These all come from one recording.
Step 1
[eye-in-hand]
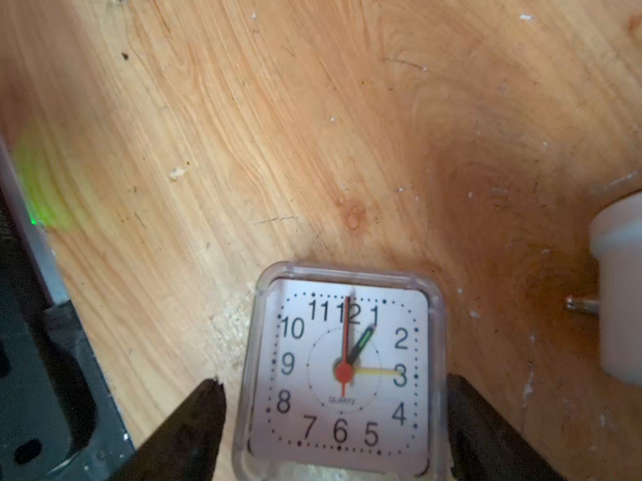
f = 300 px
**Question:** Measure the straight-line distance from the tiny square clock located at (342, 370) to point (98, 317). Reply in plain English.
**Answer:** approx 4.0 inches

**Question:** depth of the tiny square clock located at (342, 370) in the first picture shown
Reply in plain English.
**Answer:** It's roughly 3.9 inches from the lens.

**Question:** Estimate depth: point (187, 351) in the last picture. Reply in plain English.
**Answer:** About 4.9 inches.

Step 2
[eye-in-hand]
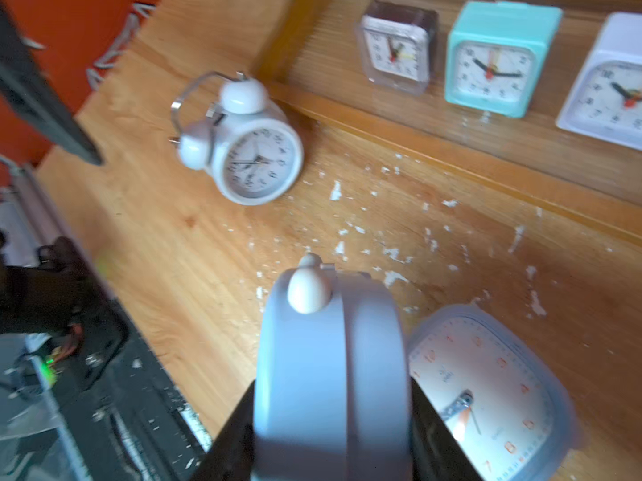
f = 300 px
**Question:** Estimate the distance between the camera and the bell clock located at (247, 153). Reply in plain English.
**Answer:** Looks like 10.2 inches.

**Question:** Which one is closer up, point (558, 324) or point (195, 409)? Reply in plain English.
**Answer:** That would be point (558, 324).

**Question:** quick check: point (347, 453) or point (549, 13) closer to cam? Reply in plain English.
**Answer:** Point (347, 453) is in front.

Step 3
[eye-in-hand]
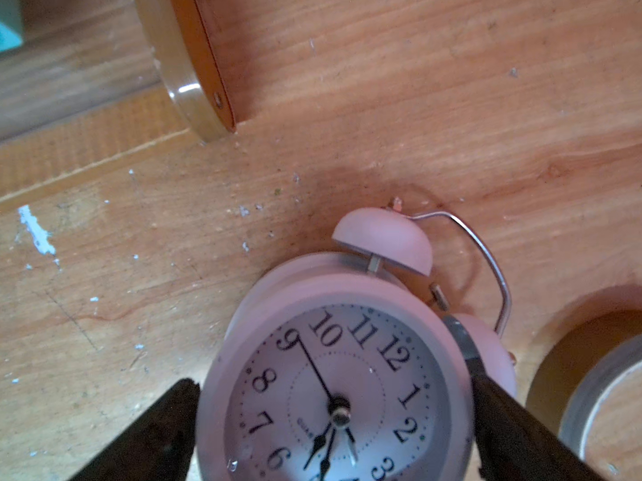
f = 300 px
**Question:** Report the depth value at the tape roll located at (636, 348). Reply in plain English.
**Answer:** The camera is 4.5 inches from the tape roll located at (636, 348).

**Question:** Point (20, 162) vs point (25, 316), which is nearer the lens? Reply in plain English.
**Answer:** It looks like point (20, 162) is nearer.

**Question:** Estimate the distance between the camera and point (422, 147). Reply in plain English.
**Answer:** Roughly 5.2 inches.

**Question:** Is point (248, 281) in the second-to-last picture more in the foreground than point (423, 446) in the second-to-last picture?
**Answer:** No

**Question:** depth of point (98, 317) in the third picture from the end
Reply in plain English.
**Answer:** I'd say 5.0 inches.

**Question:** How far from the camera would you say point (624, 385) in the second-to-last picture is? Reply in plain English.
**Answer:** 7.0 inches.

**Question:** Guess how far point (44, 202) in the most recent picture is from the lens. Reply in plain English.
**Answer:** Somewhere near 5.4 inches.

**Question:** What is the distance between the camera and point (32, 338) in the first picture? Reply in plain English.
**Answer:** 4.8 inches, roughly.

